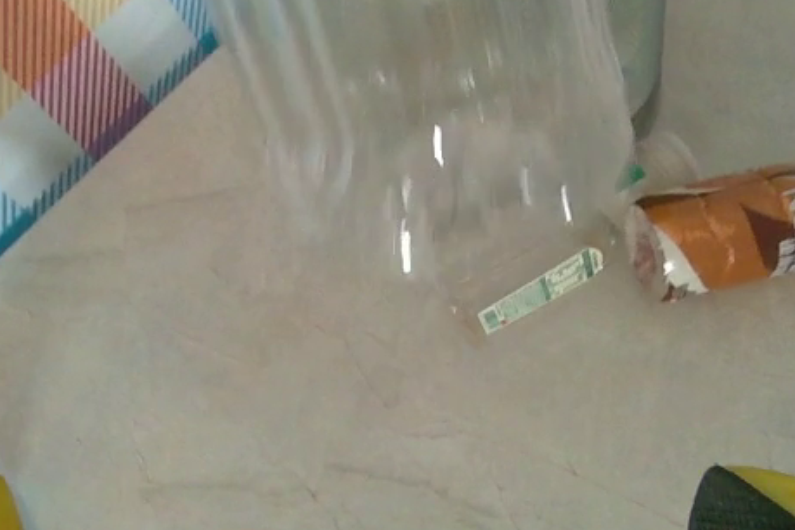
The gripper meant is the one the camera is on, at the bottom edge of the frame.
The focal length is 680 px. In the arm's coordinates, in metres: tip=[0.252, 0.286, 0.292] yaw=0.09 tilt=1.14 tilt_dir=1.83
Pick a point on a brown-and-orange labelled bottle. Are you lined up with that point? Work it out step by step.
Brown-and-orange labelled bottle: pixel (738, 229)
Going straight down, the gripper lands: below the picture
Gap right in the picture ≈ 0.121 m
Gap up in the picture ≈ 0.179 m
Picture right, in the arm's axes = (cos(yaw), sin(yaw)) = (cos(0.09), sin(0.09)) = (0.996, 0.090)
Picture up, in the arm's axes = (-sin(yaw), cos(yaw)) = (-0.090, 0.996)
Move = gap right × picture right + gap up × picture up = 0.121 × (0.996, 0.090) + 0.179 × (-0.090, 0.996) = (0.104, 0.189) m
Goal = tip + move = (0.252, 0.286) + (0.104, 0.189) = (0.356, 0.475) m
Distance to move = √(0.104² + 0.189²) = 0.216 m
Lined up (within 0.02 m)? 0.216 ≥ 0.02, so no
